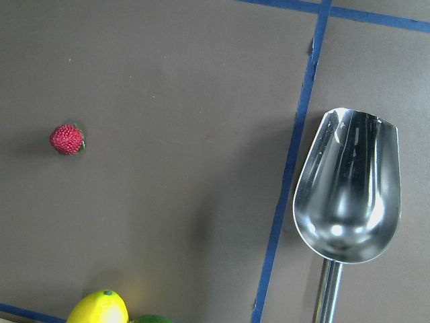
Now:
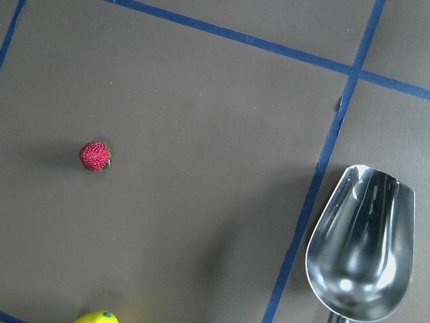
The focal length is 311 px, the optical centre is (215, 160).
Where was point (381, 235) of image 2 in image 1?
[367, 177]
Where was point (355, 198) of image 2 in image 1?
[338, 143]
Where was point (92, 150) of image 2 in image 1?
[62, 133]
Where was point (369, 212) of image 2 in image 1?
[353, 155]
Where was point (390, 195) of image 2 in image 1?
[372, 135]
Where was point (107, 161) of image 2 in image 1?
[81, 142]
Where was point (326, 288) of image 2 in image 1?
[317, 236]
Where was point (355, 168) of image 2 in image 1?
[334, 112]
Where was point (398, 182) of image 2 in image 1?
[379, 120]
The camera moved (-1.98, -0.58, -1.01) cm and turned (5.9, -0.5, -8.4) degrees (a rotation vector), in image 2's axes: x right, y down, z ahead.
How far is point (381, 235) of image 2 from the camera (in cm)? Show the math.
In image 1: (367, 177)
Lens distortion: small
With the camera's turn undone = (367, 177) rotated by (-5.9, 0.5, 8.4) degrees = (366, 232)
Shift in x = 366 - 381 = -15 px
Pixels from centre = 366 - 215 = 151 px
Depth = (focal length * move right - pixels from centre * move ahead) / shift = (311 * (-1.98) - 151 * (-1.01)) / (-15) = (-615.78 - (-152.51)) / (-15) = -463.27 / (-15) = 30.9 cm
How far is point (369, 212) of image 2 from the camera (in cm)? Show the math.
In image 1: (353, 155)
Lens distortion: small
With the camera's turn undone = (353, 155) rotated by (-5.9, 0.5, 8.4) degrees = (354, 208)
Shift in x = 354 - 369 = -15 px
Pixels from centre = 354 - 215 = 139 px
Depth = (focal length * move right - pixels from centre * move ahead) / shift = (311 * (-1.98) - 139 * (-1.01)) / (-15) = (-615.78 - (-140.39)) / (-15) = -475.39 / (-15) = 31.7 cm
